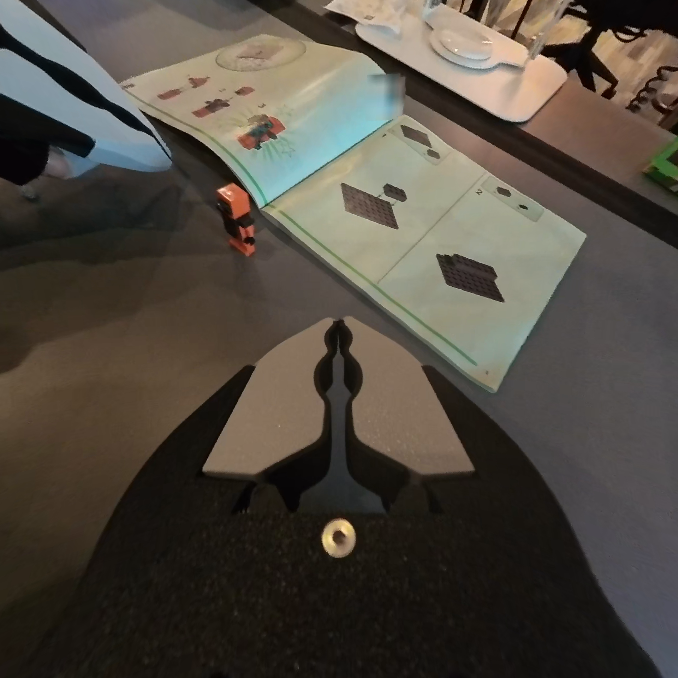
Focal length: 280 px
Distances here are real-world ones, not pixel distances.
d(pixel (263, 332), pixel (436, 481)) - 13.4 centimetres
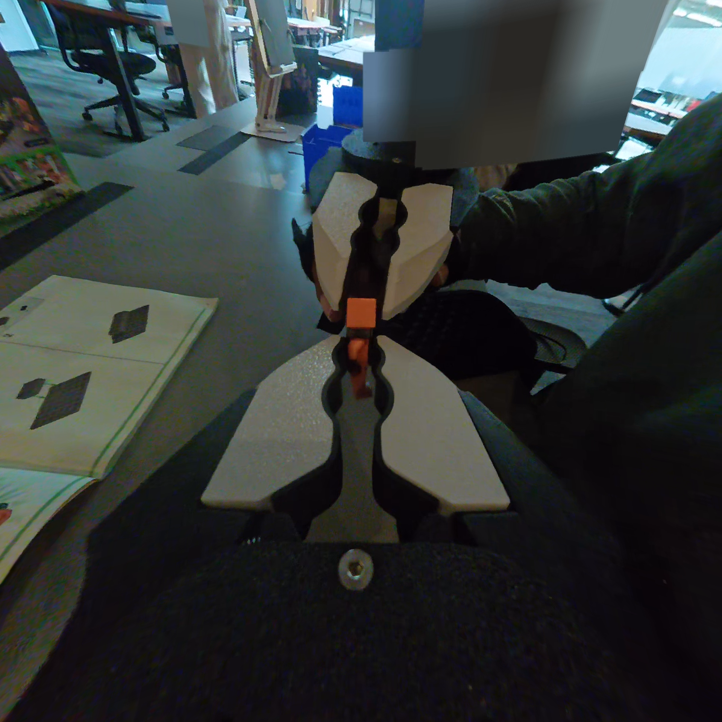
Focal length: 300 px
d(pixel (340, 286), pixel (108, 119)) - 405.3 centimetres
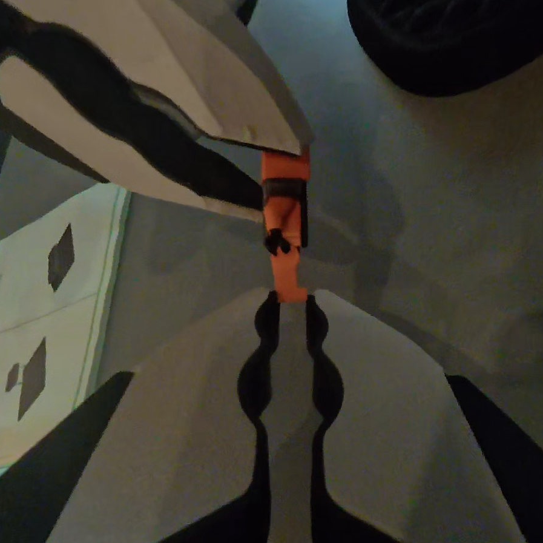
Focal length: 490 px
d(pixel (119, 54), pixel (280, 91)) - 3.7 centimetres
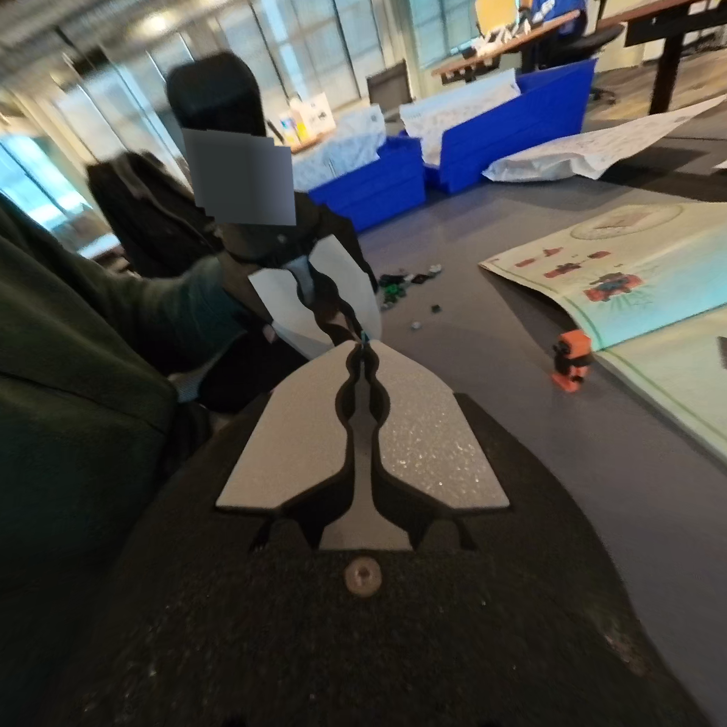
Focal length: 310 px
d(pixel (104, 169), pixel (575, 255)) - 140.5 centimetres
